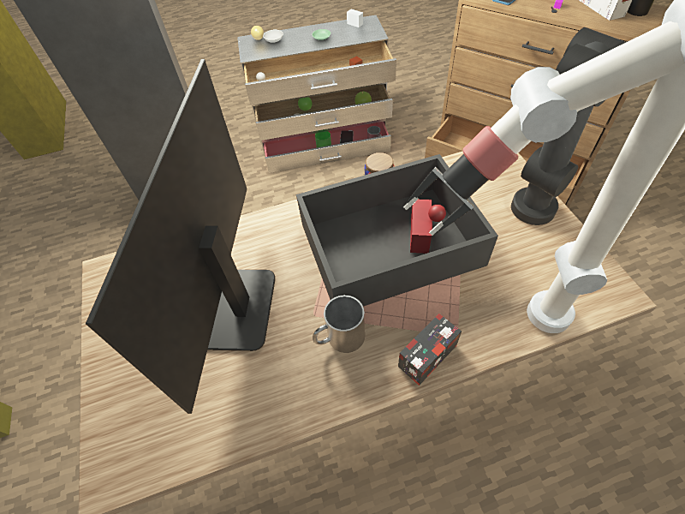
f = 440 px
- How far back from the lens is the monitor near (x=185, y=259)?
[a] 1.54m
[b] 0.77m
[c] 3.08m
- b
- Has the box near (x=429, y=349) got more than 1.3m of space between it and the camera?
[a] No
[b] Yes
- a
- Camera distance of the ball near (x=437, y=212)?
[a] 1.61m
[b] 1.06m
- b
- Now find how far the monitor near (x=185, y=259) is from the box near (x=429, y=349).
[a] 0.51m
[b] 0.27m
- a
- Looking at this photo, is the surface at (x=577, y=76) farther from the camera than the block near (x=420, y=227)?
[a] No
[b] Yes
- a
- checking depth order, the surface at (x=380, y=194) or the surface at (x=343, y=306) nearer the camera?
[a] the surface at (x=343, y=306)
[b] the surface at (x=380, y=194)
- a
